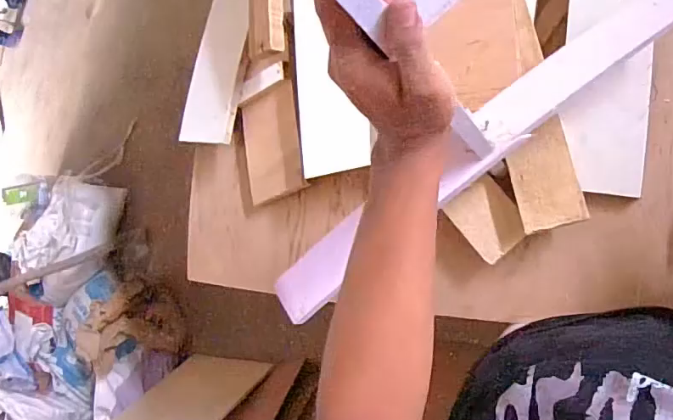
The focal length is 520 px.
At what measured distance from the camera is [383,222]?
1.240 ft

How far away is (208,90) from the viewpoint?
90.3 cm

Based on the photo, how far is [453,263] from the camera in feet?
2.217

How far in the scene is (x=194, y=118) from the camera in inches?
36.66

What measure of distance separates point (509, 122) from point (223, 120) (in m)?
0.506

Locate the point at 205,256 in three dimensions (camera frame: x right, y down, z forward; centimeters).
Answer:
(-24.1, 7.9, 92.7)

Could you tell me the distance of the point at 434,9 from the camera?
0.643m

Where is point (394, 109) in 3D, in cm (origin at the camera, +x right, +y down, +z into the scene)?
(3.7, -6.6, 34.2)

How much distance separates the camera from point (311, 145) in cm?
75.9

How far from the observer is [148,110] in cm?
226.7

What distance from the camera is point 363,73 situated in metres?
0.328

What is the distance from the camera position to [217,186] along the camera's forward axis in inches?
36.83

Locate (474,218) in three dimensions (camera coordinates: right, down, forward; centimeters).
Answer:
(17.8, 1.1, 65.4)
